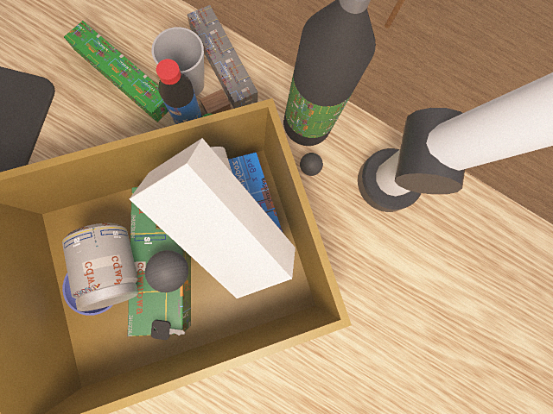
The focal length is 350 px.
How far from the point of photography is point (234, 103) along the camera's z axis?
0.601m

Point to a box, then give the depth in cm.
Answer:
(223,58), 60.8 cm

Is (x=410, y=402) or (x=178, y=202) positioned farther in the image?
(x=410, y=402)

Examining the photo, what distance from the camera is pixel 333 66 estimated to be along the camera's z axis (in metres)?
0.391

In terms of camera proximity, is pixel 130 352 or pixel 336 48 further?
pixel 130 352

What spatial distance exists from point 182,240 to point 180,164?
0.091 m

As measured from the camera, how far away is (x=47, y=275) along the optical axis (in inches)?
21.05

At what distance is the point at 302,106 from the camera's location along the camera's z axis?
0.497 metres

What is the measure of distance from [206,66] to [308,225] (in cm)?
38.9

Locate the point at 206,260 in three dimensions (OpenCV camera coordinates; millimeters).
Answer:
(-79, 60, 395)

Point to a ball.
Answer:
[311, 164]

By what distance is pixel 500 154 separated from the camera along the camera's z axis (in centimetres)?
36.0

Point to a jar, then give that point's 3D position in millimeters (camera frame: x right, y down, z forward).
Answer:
(100, 266), at (-218, 73, 433)

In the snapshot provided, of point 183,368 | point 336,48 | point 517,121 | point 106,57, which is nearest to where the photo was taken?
point 517,121

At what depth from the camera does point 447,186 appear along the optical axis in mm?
448

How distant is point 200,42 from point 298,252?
14.42 inches

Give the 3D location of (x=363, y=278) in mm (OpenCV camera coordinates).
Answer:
(147, 121, 593)

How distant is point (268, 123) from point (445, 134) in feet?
0.740

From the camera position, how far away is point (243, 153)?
1.961 feet

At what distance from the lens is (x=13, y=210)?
50.0 centimetres
